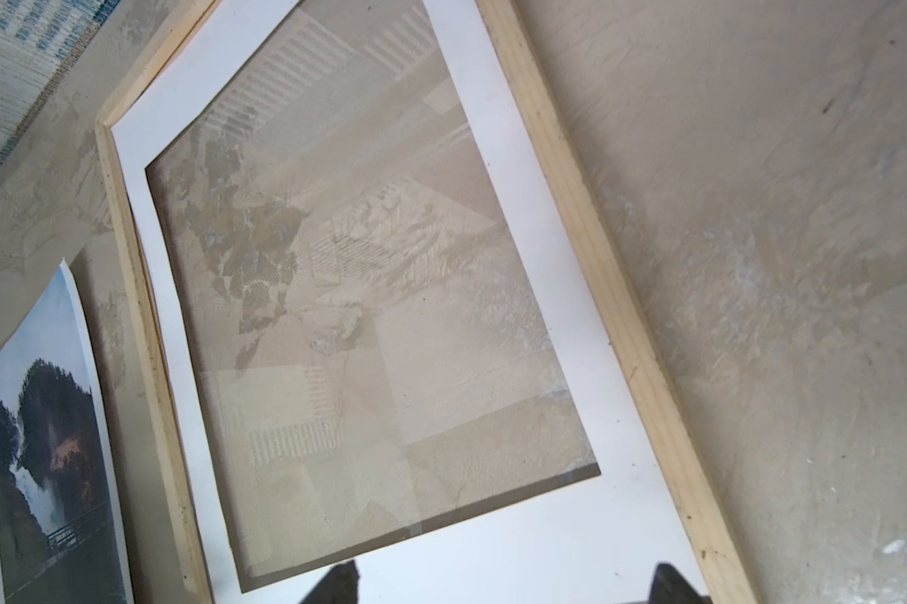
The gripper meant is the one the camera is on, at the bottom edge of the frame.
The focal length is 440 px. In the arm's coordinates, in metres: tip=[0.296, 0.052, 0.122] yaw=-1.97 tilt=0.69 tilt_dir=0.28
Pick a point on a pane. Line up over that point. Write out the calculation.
Pane: pixel (390, 415)
Spot straight below the gripper: (612, 482)
Error right in the picture: about -0.121 m
Error up in the picture: about 0.023 m
Picture right, in the arm's axes = (cos(yaw), sin(yaw)) = (cos(-1.97), sin(-1.97)) = (-0.389, -0.921)
Picture up, in the arm's axes = (-sin(yaw), cos(yaw)) = (0.921, -0.389)
Move = error right * picture right + error up * picture up = -0.121 * (-0.389, -0.921) + 0.023 * (0.921, -0.389) = (0.068, 0.102) m
New position = tip + move = (0.296, 0.052) + (0.068, 0.102) = (0.364, 0.154) m
Distance to move = sqrt(0.068^2 + 0.102^2) = 0.123 m
Lined up to begin with (within 0.02 m)? 0.123 >= 0.02, so no
